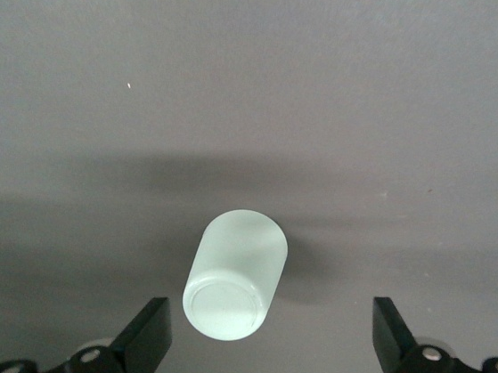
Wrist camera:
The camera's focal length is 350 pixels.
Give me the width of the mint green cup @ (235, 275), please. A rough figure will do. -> About 6 cm.
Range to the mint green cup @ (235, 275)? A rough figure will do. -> About 20 cm.
